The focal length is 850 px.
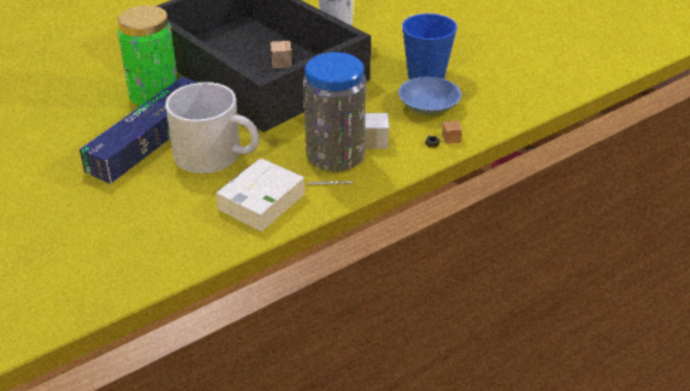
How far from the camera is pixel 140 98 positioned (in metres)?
1.19

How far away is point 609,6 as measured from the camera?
1.44 meters

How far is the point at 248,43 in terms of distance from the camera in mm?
1344

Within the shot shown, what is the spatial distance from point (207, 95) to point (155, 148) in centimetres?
10.0

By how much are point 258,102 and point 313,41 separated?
0.713ft

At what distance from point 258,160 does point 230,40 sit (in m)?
0.36

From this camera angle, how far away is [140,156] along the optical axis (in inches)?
43.45

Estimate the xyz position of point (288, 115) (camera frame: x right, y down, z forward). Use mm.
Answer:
(-79, -111, 1176)

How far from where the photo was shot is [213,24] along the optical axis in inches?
54.19

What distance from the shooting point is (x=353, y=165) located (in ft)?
3.57

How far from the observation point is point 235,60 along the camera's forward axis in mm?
1303

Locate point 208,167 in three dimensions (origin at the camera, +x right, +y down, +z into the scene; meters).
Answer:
(-0.175, -0.035, 1.084)

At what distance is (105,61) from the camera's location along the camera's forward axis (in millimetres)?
1308

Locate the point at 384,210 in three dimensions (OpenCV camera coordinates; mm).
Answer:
(48, 18, 1070)

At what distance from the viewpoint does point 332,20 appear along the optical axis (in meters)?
1.25
